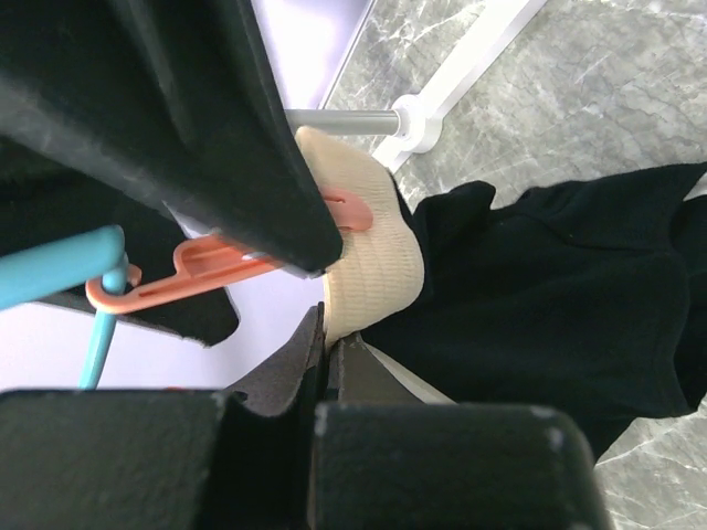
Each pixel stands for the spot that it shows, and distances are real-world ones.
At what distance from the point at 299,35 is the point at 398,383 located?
61.7 centimetres

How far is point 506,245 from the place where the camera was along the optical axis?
272 millimetres

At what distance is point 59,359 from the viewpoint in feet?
1.34

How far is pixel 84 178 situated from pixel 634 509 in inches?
15.57

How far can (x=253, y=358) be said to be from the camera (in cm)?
48.5

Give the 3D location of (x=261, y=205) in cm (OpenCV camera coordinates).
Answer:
(-1.7, -1.2, 8.2)

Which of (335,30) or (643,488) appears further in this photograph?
(335,30)

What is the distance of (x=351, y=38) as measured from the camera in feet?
1.86

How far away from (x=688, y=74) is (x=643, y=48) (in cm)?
3.5

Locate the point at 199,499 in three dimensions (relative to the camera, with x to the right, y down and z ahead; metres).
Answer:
(-0.011, 0.017, 0.032)

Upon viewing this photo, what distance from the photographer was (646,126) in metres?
0.28

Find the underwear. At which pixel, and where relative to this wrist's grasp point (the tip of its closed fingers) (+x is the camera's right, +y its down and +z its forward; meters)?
[552,299], offset (0.128, 0.002, 0.112)

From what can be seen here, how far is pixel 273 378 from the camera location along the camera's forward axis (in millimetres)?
86

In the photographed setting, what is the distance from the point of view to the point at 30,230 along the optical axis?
0.11m

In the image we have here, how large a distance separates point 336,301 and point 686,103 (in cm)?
27.9

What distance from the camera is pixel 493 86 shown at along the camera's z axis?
38.3 centimetres

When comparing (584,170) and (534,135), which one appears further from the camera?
(534,135)

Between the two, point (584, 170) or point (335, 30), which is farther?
point (335, 30)

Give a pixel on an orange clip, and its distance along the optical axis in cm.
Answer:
(211,266), 10.9 cm
